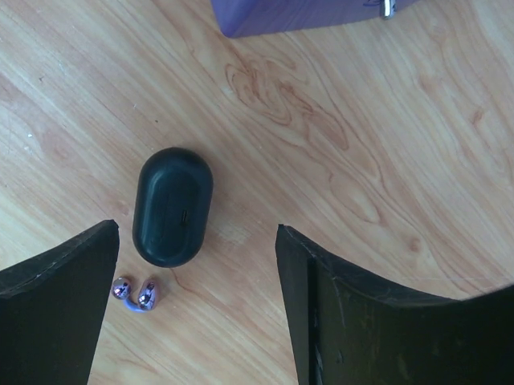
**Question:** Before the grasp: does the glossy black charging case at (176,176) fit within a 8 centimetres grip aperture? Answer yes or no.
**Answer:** yes

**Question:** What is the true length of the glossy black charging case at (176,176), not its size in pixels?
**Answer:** ~6.4 centimetres

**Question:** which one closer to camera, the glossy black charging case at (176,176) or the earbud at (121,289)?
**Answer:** the glossy black charging case

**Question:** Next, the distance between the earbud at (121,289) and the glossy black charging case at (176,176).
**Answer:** ~8.0 centimetres

